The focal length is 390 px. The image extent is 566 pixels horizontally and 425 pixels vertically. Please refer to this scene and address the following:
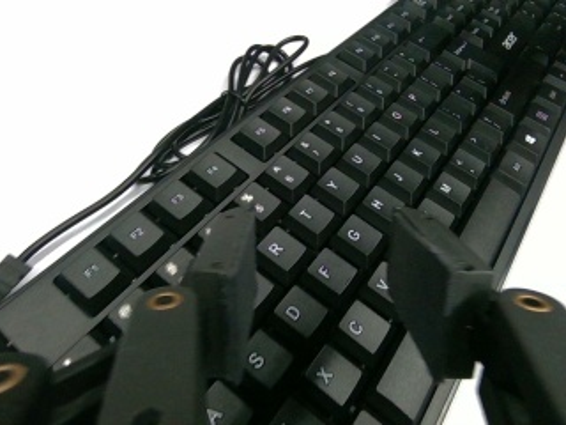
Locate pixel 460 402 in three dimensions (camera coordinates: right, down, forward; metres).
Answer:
(0.063, 0.067, 0.133)

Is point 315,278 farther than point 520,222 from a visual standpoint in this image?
No

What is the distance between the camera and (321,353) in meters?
0.119

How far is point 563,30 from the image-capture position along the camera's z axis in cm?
26.0

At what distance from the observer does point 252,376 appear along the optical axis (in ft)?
0.372

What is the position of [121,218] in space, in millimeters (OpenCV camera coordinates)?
(-58, 2, 139)

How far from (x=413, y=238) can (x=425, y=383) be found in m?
0.062

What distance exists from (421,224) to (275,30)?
21.0cm

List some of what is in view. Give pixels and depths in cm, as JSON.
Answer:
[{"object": "letter keys", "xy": [416, 153], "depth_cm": 17.2}]

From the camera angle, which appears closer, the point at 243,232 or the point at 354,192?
the point at 243,232

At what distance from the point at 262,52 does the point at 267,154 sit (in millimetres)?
92

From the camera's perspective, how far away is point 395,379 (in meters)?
0.118

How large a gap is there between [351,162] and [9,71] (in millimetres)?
187

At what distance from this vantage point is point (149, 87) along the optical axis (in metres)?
0.210

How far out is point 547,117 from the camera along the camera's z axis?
7.91 inches

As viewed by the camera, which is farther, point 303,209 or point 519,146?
point 519,146

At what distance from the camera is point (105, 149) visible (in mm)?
182

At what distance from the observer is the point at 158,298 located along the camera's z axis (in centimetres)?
6.8
